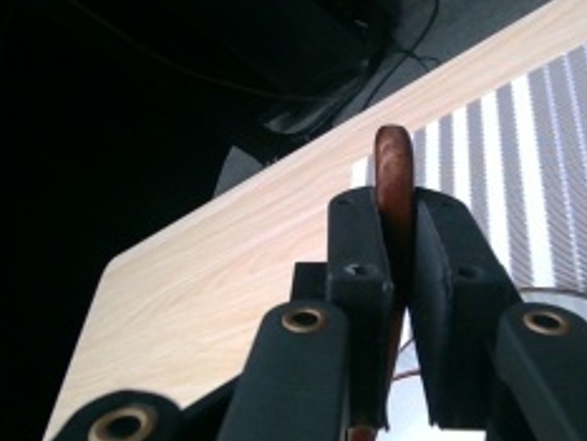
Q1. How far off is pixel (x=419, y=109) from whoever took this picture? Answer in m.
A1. Roughly 0.397 meters from the viewpoint.

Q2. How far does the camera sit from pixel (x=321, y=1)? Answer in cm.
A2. I'd say 156.1 centimeters.

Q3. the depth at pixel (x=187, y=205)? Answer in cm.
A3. It's 168.7 centimeters away.

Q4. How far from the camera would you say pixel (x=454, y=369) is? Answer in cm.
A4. The camera is 7.5 centimeters from pixel (x=454, y=369).

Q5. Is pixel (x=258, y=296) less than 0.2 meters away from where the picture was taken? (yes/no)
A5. No.

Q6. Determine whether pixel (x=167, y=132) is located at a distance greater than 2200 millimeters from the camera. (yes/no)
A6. No.

